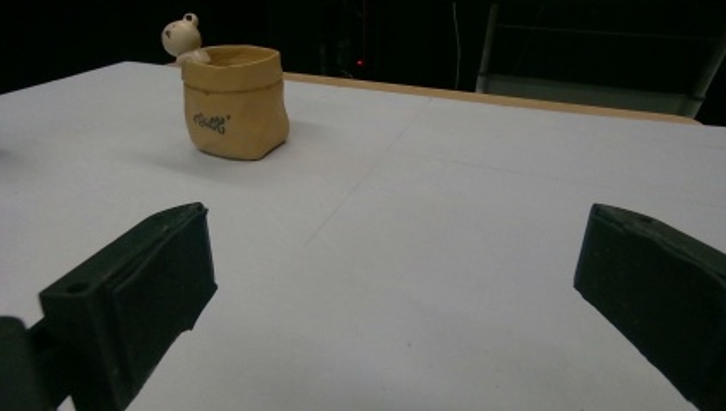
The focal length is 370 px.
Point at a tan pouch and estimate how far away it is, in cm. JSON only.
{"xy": [235, 101], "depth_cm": 27.8}
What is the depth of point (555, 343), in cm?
16.1
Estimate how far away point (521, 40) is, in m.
1.507
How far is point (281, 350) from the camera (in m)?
0.160
